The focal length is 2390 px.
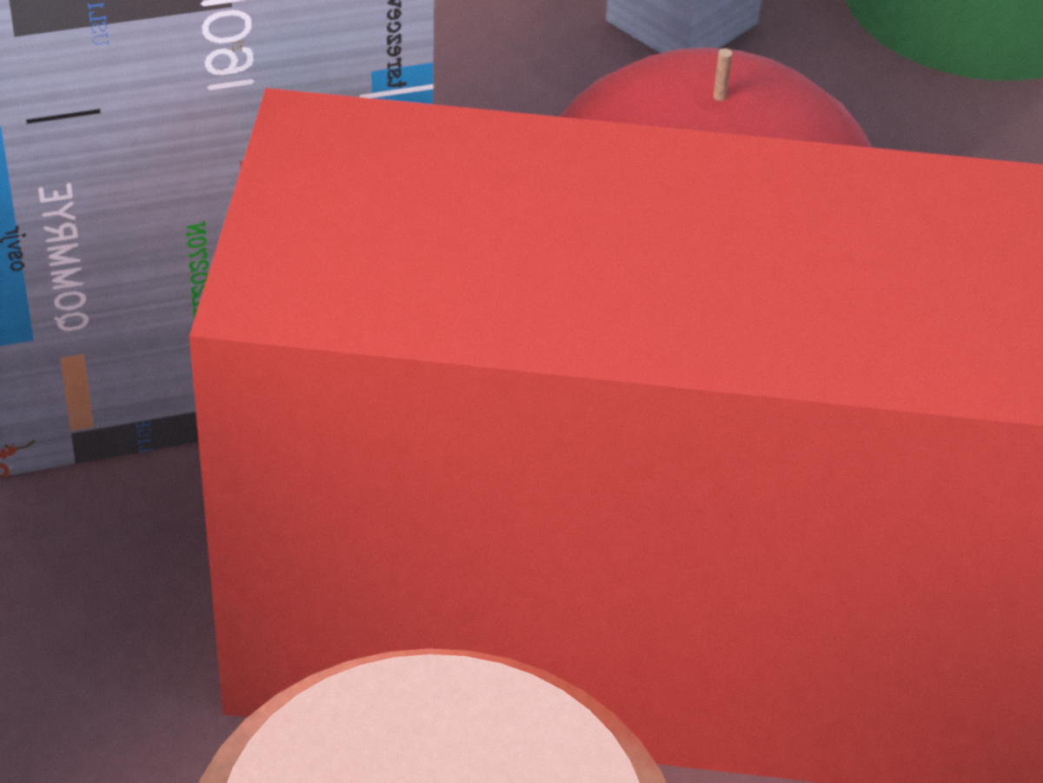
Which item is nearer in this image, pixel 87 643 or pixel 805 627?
pixel 805 627

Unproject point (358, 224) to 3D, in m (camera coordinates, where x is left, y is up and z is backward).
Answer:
(0.026, 0.026, -0.377)

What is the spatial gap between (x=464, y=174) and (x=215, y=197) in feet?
0.200

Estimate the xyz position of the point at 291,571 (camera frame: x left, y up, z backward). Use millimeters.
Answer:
(38, -30, -394)

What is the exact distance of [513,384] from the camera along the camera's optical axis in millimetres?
357

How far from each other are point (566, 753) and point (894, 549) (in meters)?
0.130

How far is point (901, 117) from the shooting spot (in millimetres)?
550

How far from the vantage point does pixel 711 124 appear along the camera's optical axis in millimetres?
440

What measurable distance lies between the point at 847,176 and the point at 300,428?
0.323 ft

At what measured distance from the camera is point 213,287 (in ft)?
1.199

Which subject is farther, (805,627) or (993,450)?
(805,627)

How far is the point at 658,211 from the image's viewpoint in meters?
0.382

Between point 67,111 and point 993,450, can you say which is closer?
point 993,450

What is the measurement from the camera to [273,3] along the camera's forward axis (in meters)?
0.401

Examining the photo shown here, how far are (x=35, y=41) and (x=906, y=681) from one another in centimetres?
17.8

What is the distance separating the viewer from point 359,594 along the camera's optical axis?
396 millimetres

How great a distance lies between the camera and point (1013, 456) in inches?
14.01

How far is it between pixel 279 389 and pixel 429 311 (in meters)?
0.026

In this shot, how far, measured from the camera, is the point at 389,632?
0.402 metres

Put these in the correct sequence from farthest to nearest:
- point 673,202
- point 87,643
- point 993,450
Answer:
point 87,643
point 673,202
point 993,450

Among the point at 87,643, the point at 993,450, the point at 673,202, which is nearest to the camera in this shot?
the point at 993,450

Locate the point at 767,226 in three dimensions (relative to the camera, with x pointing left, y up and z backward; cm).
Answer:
(-3.9, 2.6, -38.0)

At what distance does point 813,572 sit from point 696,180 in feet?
0.216
